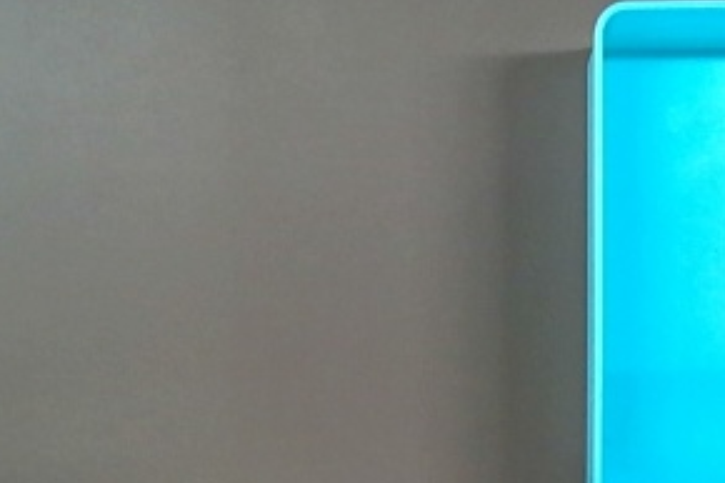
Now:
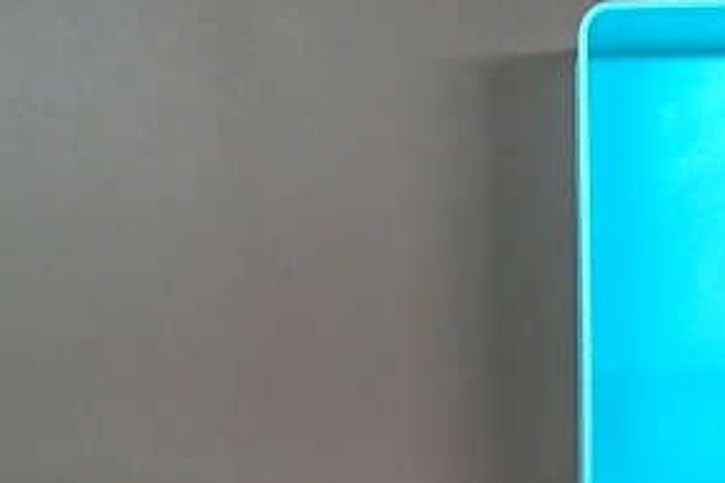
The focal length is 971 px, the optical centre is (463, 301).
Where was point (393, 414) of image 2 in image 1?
[402, 411]
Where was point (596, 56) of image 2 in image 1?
[610, 55]
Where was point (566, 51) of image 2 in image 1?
[579, 50]
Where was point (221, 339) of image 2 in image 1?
[230, 334]
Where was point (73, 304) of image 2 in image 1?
[83, 298]
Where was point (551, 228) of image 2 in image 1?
[561, 228]
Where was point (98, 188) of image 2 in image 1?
[110, 183]
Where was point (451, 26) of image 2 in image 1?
[464, 24]
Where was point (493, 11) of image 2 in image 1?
[506, 10]
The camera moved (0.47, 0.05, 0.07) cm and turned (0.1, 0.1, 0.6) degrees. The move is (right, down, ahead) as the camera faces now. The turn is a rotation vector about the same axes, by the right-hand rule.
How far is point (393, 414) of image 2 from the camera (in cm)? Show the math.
Match in image 1: (402, 411)
Lens distortion: small
Corrected for the turn = (402, 411) rotated by (-0.1, -0.1, -0.6) degrees = (401, 413)
Shift in x = 401 - 393 = 8 px, too small to triangulate
Depth ≈ 57.2 cm
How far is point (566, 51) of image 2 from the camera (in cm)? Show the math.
Match in image 1: (579, 50)
Lens distortion: small
Corrected for the turn = (579, 50) rotated by (-0.1, -0.1, -0.6) degrees = (575, 51)
Shift in x = 575 - 566 = 9 px, too small to triangulate
Depth ≈ 54.4 cm
